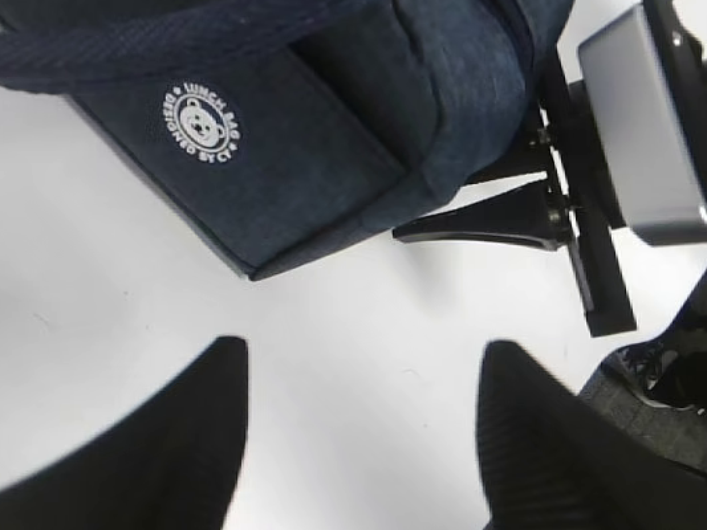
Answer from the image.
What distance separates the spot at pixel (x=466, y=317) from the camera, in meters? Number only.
0.374
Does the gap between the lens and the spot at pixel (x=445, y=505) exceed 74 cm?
no
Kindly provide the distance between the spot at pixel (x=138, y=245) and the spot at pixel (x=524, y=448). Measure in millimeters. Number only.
246
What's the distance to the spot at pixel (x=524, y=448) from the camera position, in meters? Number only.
0.097
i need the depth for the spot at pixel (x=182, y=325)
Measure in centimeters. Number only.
30.8
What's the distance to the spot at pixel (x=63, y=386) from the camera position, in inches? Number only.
11.1
